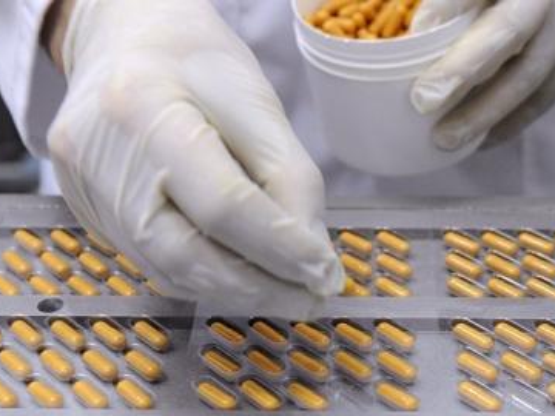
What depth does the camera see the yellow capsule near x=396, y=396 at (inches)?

Maybe 22.8 in.

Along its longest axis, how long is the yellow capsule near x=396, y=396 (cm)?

It's 1.8 cm long.

